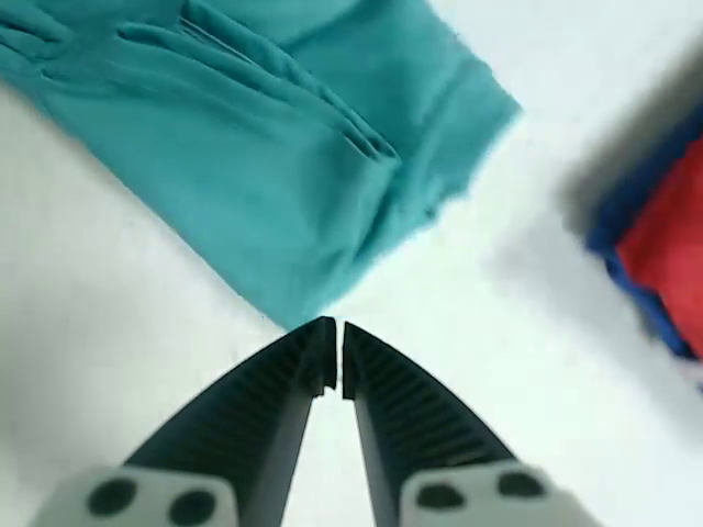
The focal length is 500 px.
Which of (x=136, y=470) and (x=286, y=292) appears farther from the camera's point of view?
(x=286, y=292)

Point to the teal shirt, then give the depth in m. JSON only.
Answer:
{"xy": [220, 133], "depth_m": 0.194}

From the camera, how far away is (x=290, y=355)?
0.381ft

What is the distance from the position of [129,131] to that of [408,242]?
11.9 cm

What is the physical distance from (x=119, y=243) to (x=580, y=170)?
0.194m

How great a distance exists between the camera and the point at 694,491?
255mm

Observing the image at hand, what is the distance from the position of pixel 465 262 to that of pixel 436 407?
12.8 centimetres

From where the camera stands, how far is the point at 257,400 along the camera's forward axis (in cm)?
9.9

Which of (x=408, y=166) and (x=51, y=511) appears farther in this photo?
(x=408, y=166)

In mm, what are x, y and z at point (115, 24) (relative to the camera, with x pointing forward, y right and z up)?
(184, -84, 85)

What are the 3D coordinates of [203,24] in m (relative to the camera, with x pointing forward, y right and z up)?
(0.188, -0.053, 0.087)

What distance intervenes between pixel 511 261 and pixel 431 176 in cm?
5.3

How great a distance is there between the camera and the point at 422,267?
215 millimetres

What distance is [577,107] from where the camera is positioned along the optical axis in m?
0.208

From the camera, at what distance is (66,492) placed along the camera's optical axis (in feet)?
0.237

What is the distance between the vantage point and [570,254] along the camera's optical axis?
22.0cm

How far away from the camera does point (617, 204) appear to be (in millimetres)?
204
